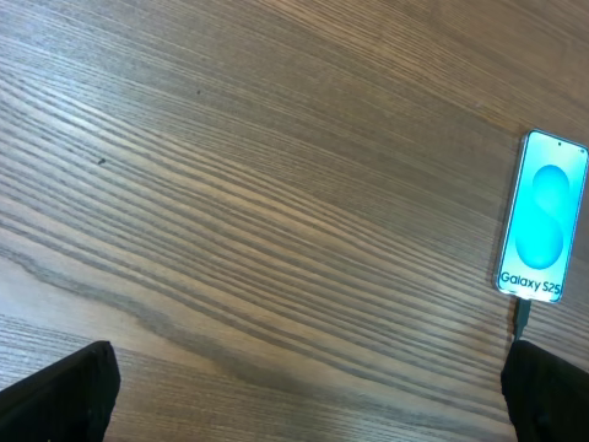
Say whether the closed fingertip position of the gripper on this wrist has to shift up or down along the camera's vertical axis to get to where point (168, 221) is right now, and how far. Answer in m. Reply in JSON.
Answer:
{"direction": "up", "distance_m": 0.033}

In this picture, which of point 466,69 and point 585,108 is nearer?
point 466,69

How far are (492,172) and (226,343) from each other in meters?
0.265

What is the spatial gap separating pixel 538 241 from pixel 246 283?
0.256m

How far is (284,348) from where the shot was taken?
1.004ft

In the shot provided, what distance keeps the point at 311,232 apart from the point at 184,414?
162 mm

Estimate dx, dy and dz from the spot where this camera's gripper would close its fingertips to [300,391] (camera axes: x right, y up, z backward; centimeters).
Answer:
(0.1, -9.8, -21.3)

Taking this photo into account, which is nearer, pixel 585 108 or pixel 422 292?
pixel 422 292

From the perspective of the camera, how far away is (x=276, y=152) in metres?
0.305

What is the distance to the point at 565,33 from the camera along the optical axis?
35.6 cm

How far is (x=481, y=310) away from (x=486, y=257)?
1.82 inches

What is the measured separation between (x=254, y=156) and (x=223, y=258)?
7.9cm

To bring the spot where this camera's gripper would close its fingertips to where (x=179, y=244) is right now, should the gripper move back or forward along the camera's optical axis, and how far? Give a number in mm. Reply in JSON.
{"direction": "forward", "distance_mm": 197}

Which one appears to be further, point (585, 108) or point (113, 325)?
point (585, 108)

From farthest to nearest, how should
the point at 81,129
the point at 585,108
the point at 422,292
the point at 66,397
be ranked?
the point at 585,108, the point at 422,292, the point at 81,129, the point at 66,397

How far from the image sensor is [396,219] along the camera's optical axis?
32.4 centimetres

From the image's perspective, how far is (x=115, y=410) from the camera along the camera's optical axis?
28.4 centimetres

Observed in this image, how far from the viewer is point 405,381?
32.5 cm

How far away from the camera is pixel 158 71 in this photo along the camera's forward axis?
28.9cm

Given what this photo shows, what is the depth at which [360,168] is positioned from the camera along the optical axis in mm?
318

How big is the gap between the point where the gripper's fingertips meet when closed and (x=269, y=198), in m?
0.216

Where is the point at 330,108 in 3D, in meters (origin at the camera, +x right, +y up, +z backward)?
(0.029, 0.089, -0.313)

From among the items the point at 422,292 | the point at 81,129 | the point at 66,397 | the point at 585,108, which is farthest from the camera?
the point at 585,108

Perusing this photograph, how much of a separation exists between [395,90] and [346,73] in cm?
4.4

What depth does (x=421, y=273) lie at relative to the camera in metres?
0.327

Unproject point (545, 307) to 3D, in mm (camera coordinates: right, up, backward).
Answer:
(230, -79, -351)

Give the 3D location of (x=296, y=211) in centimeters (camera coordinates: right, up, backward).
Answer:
(0.2, 0.7, -30.8)
